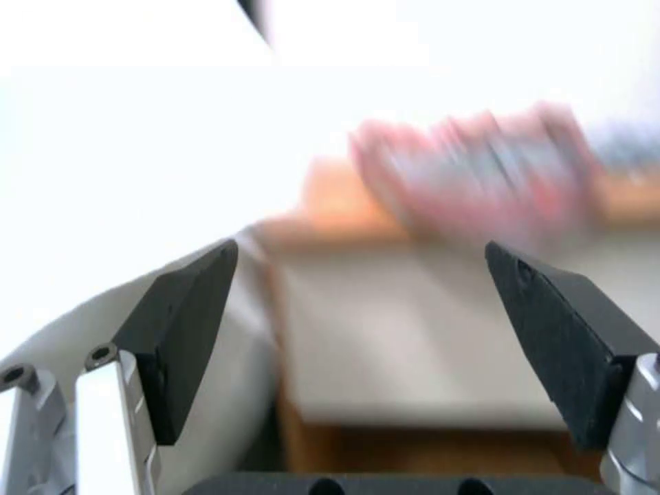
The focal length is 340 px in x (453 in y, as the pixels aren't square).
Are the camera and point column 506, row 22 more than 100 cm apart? no
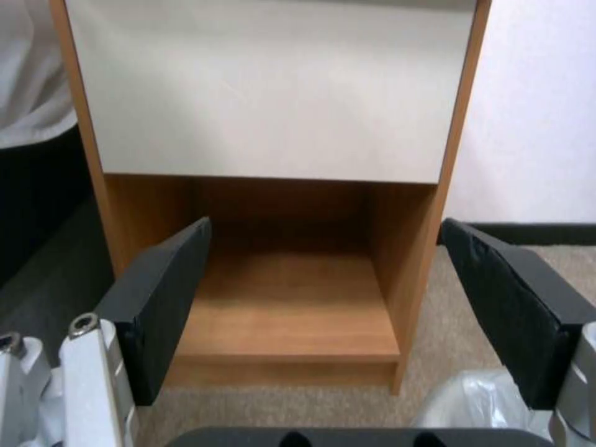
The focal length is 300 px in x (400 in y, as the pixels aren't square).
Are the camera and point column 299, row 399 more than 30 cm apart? yes
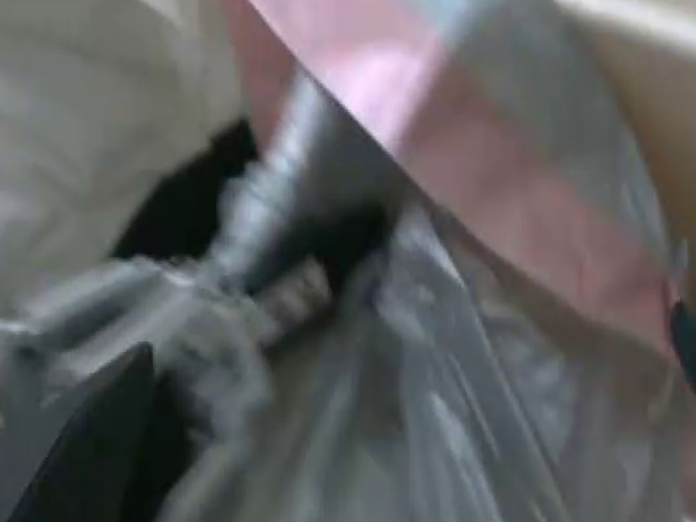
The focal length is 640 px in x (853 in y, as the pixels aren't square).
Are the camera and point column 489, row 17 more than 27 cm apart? no
